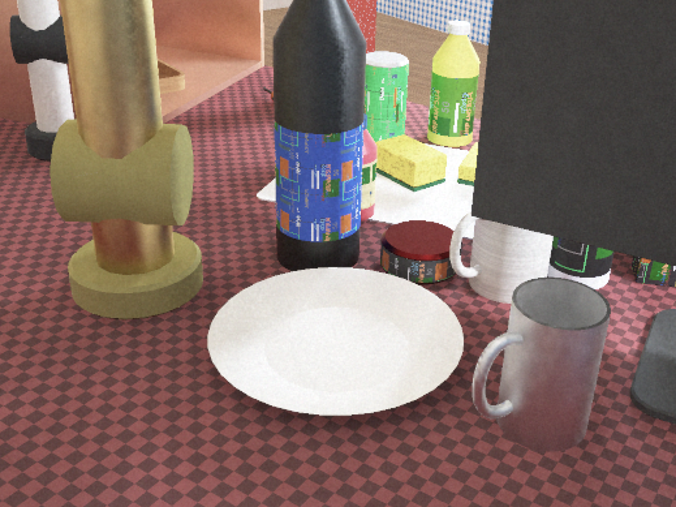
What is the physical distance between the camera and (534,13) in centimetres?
64.0

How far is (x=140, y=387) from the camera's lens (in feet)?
2.251

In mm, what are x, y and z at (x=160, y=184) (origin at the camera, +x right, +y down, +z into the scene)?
(-152, -60, 716)

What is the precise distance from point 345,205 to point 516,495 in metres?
0.344

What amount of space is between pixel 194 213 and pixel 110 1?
0.346 metres

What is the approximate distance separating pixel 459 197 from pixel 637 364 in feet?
1.179

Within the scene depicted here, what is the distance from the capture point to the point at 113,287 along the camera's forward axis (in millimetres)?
755

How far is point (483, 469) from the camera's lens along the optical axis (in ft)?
1.981

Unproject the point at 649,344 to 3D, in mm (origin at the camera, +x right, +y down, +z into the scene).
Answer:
(284, 83, 727)

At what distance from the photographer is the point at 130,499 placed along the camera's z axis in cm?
58.1

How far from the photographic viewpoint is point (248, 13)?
4.716ft

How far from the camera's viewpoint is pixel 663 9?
1.939ft

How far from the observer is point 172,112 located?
123.1 cm

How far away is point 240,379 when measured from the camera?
667mm

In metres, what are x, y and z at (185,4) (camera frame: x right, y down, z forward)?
(-0.271, -0.445, 1.475)
